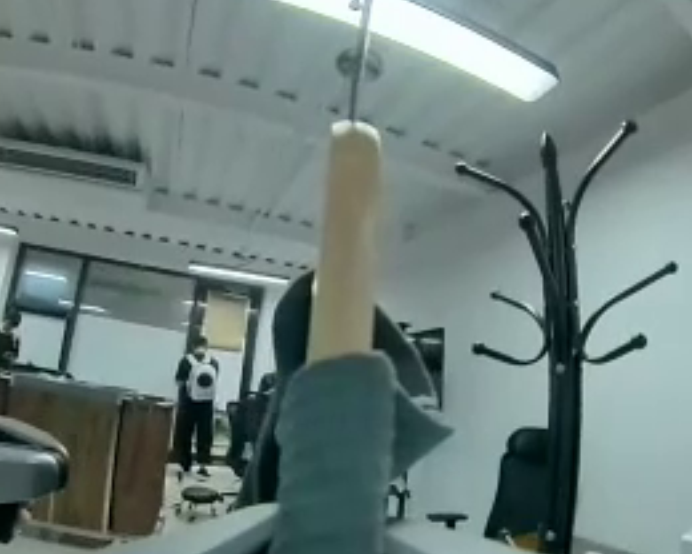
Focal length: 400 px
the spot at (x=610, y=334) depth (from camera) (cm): 169
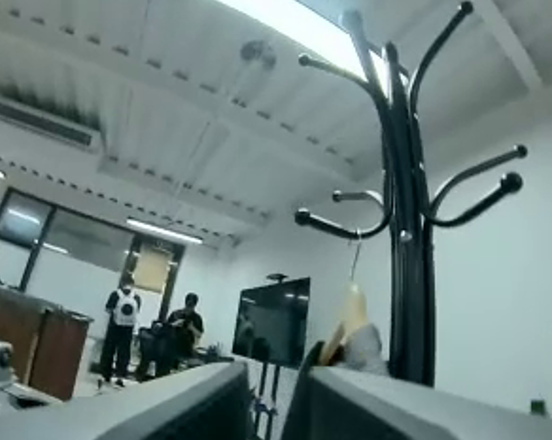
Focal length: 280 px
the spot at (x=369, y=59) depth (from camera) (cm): 25
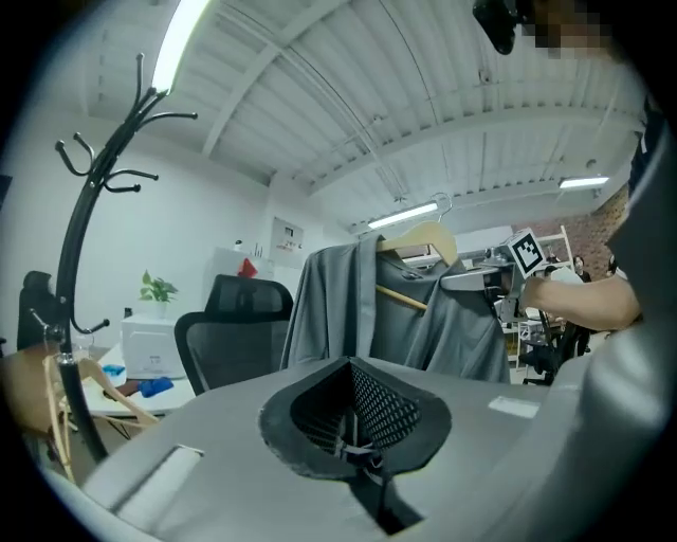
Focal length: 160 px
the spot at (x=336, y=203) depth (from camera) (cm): 261
